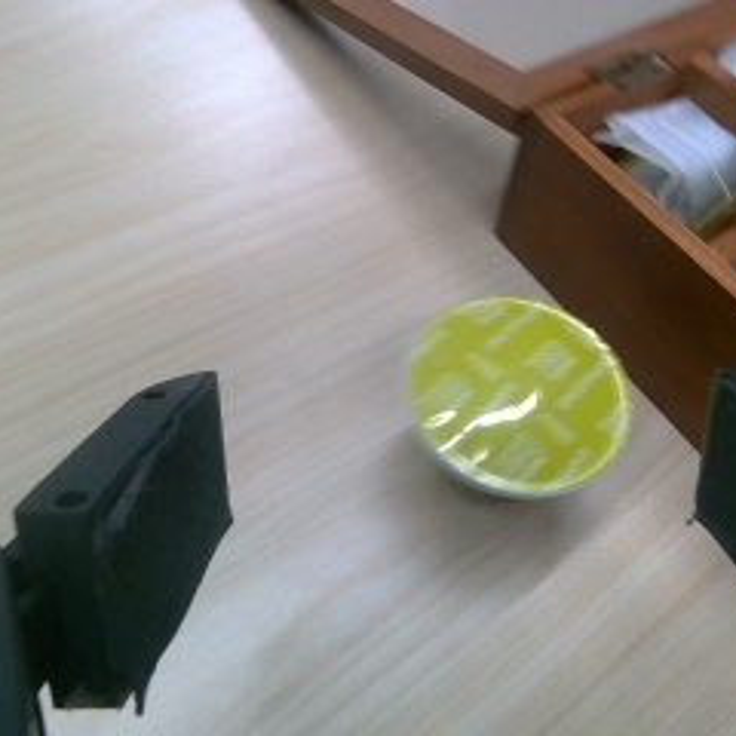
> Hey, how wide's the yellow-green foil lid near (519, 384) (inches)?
2.0 in.
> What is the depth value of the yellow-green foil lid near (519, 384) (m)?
0.160 m.
